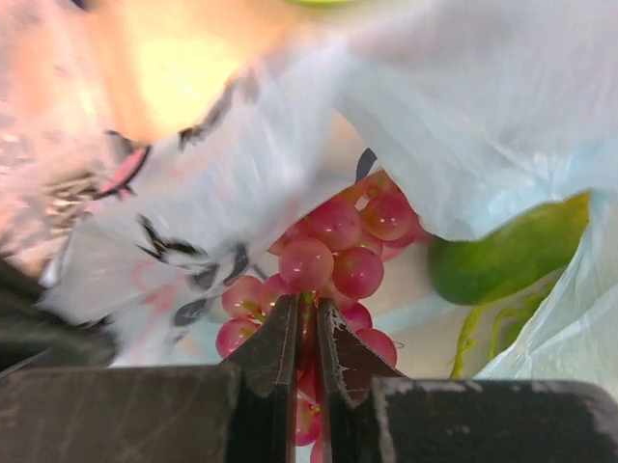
- line length pixel (392, 415) to the red grapes at pixel (333, 246): 11.5 cm
- front-most of the red grapes at pixel (333, 246), pixel (288, 379): pixel (288, 379)
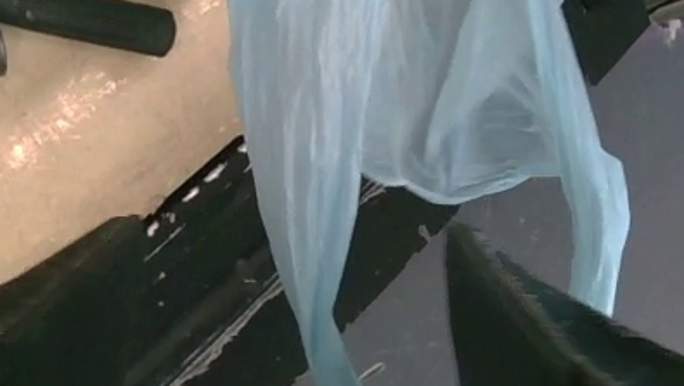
- line length pixel (331, 51) to pixel (657, 196): 43.6 cm
- front-most of pixel (75, 66), pixel (639, 319): pixel (75, 66)
